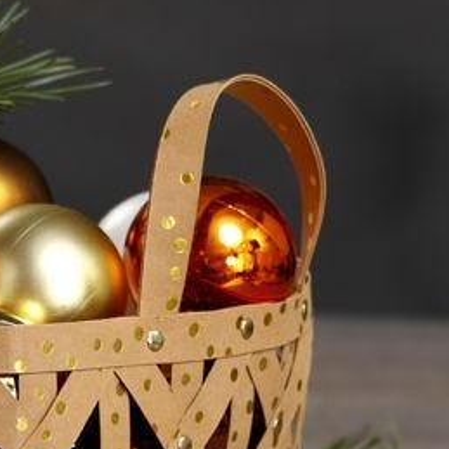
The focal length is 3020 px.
What's the distance to the basket handle from the camera position?
A: 1092 mm
B: 1956 mm
C: 3502 mm
Answer: A
I'd like the distance from the camera to the spot at pixel x=243, y=319.
A: 2278 mm
B: 563 mm
C: 1133 mm
Answer: C
What is the distance between the basket handle at pixel x=188, y=182 and the spot at pixel x=169, y=273, measured point to point?
A: 33 mm
B: 69 mm
Answer: A
Please report the distance between the lens and the spot at pixel x=252, y=219.
A: 222 mm
B: 679 mm
C: 388 mm
D: 1187 mm
Answer: D
